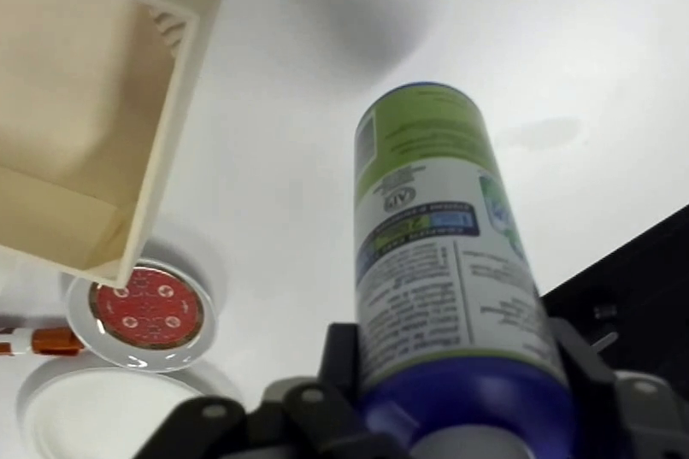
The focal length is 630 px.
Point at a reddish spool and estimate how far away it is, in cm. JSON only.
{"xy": [149, 312], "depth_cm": 36.2}
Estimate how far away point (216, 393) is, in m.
0.411
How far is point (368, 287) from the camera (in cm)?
16.1
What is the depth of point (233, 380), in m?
0.406
